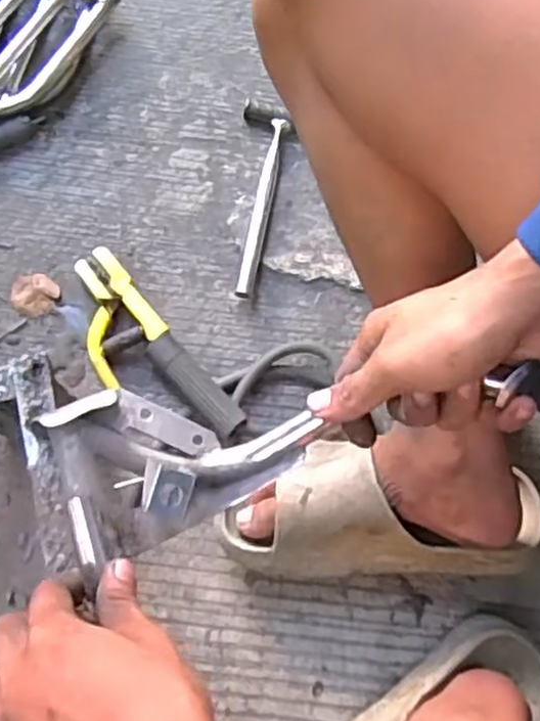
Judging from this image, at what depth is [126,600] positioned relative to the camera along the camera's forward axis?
0.406 metres

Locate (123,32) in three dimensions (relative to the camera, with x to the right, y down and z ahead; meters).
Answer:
(-0.193, -0.433, 0.883)

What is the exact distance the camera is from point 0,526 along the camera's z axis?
729mm

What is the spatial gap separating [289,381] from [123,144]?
349 millimetres

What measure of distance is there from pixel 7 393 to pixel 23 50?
1.852 feet

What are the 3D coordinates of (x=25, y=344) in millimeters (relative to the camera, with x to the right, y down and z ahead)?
(-266, -20, 779)

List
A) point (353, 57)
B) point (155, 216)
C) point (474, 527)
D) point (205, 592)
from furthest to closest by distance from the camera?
1. point (155, 216)
2. point (205, 592)
3. point (474, 527)
4. point (353, 57)

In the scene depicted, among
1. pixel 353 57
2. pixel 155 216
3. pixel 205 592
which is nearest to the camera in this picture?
pixel 353 57

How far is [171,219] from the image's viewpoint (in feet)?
2.708

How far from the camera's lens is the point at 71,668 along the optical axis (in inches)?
13.27

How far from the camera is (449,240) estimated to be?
0.514 m

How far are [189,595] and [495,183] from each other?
1.590 feet

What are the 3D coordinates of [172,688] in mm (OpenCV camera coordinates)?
(-43, 134, 340)

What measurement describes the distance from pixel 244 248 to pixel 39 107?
1.025 feet

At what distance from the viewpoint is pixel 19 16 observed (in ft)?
2.854

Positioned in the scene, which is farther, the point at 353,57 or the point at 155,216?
the point at 155,216

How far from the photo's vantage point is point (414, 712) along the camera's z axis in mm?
672

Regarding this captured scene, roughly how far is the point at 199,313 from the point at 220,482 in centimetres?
35.7

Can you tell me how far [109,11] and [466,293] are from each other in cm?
71.4

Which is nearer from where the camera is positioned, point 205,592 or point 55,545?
point 55,545

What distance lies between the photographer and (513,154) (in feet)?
1.386

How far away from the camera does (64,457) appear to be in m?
0.443
